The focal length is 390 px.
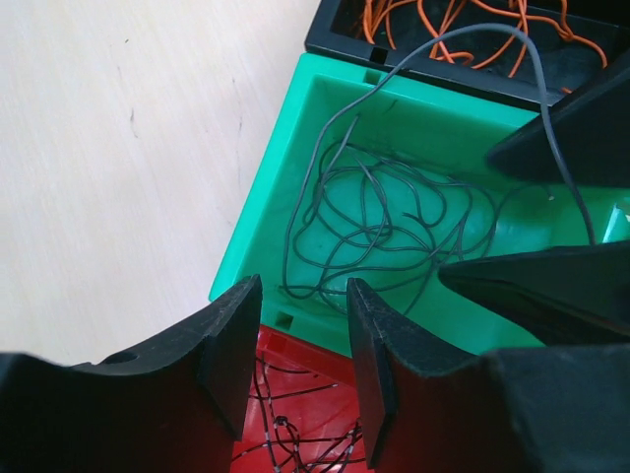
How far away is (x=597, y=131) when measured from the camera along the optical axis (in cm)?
10.7

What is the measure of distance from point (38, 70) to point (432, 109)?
29.2 centimetres

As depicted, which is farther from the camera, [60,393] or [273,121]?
[273,121]

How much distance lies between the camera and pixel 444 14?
0.24m

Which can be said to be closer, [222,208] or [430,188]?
[430,188]

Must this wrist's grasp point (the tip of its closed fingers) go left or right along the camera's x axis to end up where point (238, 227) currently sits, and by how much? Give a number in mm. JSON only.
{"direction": "left", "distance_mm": 28}

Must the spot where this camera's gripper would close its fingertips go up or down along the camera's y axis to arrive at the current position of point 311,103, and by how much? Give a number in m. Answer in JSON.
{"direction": "up", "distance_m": 0.079}

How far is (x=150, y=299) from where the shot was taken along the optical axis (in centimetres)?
24.9

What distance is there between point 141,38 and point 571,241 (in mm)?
306

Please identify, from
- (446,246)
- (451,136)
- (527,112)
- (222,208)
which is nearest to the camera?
(527,112)

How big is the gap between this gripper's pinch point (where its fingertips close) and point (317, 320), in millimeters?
18

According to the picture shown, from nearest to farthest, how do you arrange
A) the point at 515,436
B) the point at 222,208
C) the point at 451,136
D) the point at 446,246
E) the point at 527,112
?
the point at 515,436, the point at 527,112, the point at 451,136, the point at 446,246, the point at 222,208

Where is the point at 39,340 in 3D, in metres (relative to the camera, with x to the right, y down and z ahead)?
(-0.187, 0.066, 0.256)

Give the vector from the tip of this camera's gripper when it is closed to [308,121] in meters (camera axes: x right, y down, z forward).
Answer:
(0.002, -0.072, 0.029)

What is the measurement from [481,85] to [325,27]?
0.237 ft

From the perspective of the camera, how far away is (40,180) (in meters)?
0.27

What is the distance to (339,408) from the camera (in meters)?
0.22

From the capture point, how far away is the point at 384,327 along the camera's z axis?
93mm

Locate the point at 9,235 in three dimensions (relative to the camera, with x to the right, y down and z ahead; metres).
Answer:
(-0.218, -0.005, 0.269)

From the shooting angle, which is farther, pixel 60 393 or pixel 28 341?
pixel 28 341

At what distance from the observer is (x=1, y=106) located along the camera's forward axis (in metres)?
0.28

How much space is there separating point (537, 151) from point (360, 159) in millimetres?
122

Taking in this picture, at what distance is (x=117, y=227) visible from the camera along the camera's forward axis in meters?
0.26

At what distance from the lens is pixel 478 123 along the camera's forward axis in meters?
0.16

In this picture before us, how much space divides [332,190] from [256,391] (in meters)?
0.13

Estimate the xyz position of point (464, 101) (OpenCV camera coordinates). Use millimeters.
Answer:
(61, -58, 160)

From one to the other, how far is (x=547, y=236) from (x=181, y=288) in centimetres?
22.3
